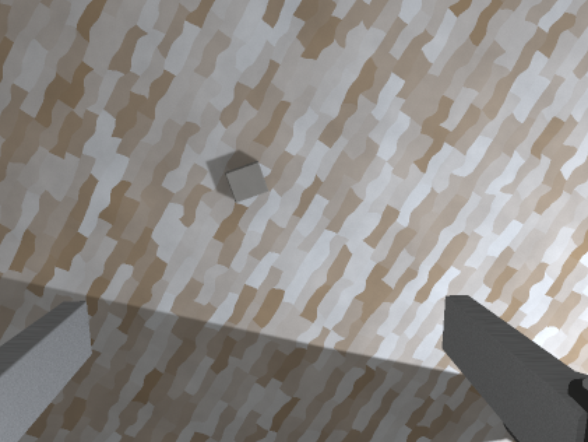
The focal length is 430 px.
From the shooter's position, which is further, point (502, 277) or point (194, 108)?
point (502, 277)

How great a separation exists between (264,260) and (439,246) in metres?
0.177

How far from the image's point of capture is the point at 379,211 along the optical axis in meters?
0.432

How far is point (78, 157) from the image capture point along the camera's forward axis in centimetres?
39.3

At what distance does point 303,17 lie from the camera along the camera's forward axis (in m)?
0.390

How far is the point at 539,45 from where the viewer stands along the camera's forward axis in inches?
16.39

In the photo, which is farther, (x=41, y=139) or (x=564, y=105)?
(x=564, y=105)

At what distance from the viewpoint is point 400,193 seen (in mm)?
430

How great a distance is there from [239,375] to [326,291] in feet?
0.420

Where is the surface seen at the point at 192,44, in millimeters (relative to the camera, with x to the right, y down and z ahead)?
(-91, -158, 384)

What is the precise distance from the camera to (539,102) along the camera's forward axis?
42.7 centimetres

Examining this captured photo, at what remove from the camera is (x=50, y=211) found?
1.310ft

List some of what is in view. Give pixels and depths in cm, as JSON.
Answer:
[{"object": "block", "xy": [246, 181], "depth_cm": 39.6}]

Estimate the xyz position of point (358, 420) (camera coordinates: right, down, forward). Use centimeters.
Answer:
(7.0, 21.9, 47.5)

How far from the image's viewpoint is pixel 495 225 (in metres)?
0.447

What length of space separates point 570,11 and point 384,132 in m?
0.198

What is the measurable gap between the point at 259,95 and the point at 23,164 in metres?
0.227
